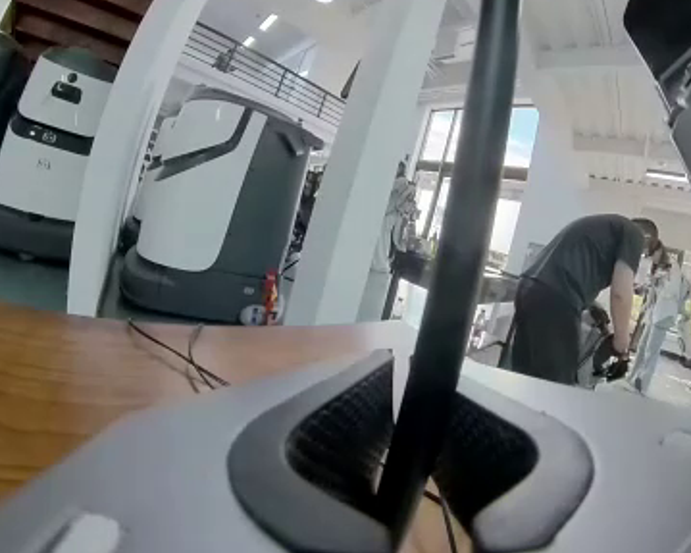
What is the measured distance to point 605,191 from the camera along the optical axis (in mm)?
3973

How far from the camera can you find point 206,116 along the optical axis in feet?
3.608

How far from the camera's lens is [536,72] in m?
1.828

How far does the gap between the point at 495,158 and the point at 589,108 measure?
3.917 m

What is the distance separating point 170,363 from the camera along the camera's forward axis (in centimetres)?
37.7

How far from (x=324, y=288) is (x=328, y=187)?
0.410 meters

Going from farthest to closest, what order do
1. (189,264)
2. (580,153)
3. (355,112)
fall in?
1. (580,153)
2. (189,264)
3. (355,112)

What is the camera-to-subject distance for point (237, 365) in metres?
0.431

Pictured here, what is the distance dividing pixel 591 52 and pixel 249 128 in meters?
2.676

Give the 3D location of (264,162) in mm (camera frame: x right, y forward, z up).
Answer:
(-386, 1267, 508)

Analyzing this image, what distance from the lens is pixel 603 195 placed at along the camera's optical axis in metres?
4.008

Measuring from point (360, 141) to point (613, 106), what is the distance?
322.8 cm

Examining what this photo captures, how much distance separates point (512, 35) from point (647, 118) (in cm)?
399.3

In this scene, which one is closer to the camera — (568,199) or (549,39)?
(549,39)

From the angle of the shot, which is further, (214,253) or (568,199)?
(568,199)

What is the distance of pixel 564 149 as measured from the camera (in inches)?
117.87

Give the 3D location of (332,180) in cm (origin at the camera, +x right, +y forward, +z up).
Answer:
(-6.3, 115.6, 39.3)

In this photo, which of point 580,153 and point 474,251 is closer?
point 474,251

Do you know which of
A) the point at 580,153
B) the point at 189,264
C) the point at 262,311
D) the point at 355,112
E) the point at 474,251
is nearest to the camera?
the point at 474,251

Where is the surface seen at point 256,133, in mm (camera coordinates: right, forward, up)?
(-419, 1201, 622)

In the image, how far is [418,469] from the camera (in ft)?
0.265

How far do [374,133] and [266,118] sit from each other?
53.4 centimetres

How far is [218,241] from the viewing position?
4.174ft
